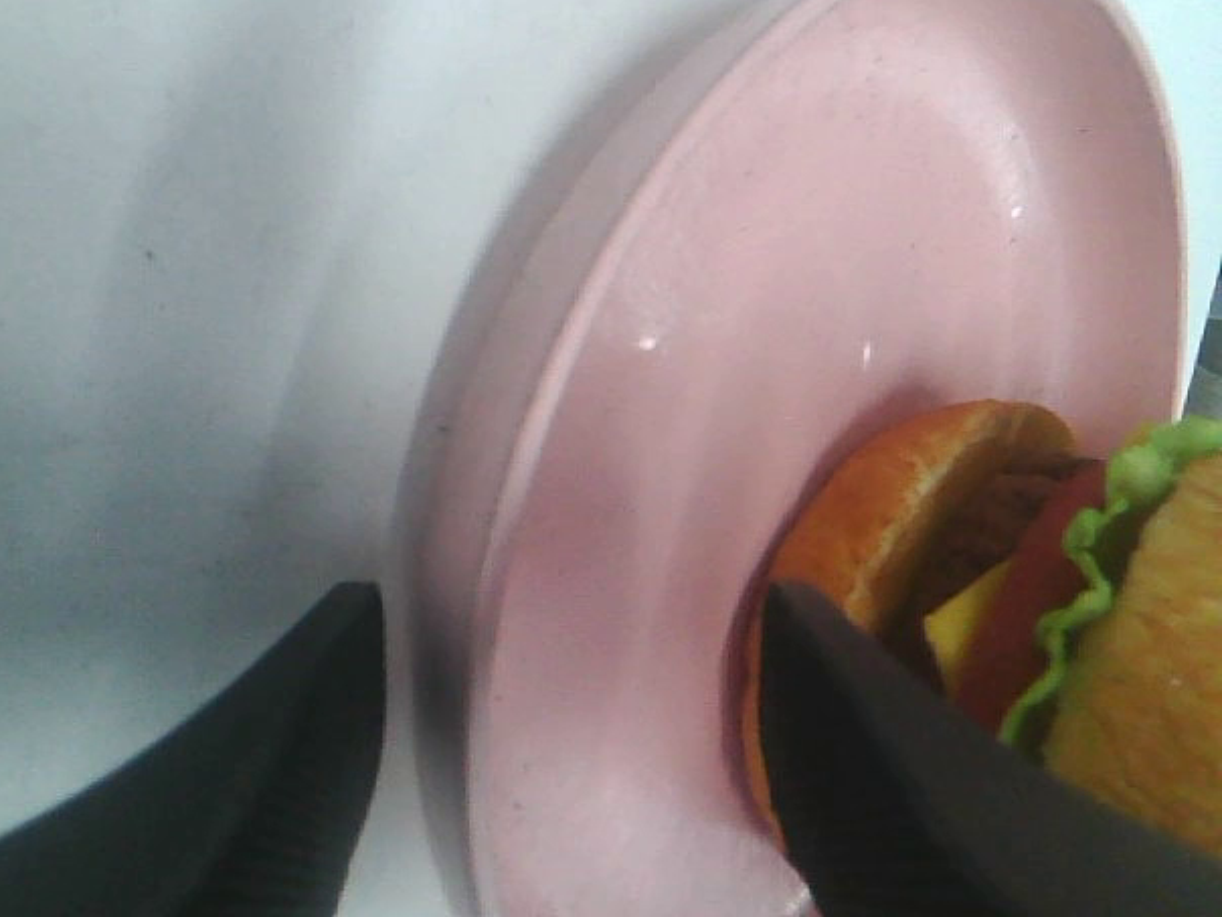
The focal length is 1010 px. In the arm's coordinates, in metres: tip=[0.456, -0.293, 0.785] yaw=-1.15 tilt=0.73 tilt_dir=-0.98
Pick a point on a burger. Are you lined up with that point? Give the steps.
Burger: pixel (980, 573)
Going straight down, the gripper lands at: (451, 586)
Error right in the picture: about 0.076 m
Error up in the picture: about -0.008 m
Picture right, in the arm's axes = (cos(yaw), sin(yaw)) = (cos(-1.15), sin(-1.15)) = (0.408, -0.913)
Picture up, in the arm's axes = (-sin(yaw), cos(yaw)) = (0.913, 0.408)
Move = error right * picture right + error up * picture up = 0.076 * (0.408, -0.913) + (-0.008) * (0.913, 0.408) = (0.024, -0.073) m
Goal = tip + move = (0.456, -0.293) + (0.024, -0.073) = (0.480, -0.366) m
Distance to move = sqrt(0.024^2 + (-0.073)^2) = 0.077 m
Lined up (within 0.02 m)? 0.077 >= 0.02, so no
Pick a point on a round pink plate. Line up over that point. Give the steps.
Round pink plate: pixel (838, 229)
Going straight down, the gripper lands at: (451, 586)
Error right in the picture: about 0.092 m
Error up in the picture: about 0.043 m
Picture right, in the arm's axes = (cos(yaw), sin(yaw)) = (cos(-1.15), sin(-1.15)) = (0.408, -0.913)
Picture up, in the arm's axes = (-sin(yaw), cos(yaw)) = (0.913, 0.408)
Move = error right * picture right + error up * picture up = 0.092 * (0.408, -0.913) + 0.043 * (0.913, 0.408) = (0.077, -0.066) m
Goal = tip + move = (0.456, -0.293) + (0.077, -0.066) = (0.533, -0.359) m
Distance to move = sqrt(0.077^2 + (-0.066)^2) = 0.101 m
Lined up already (within 0.02 m)? 0.101 >= 0.02, so no
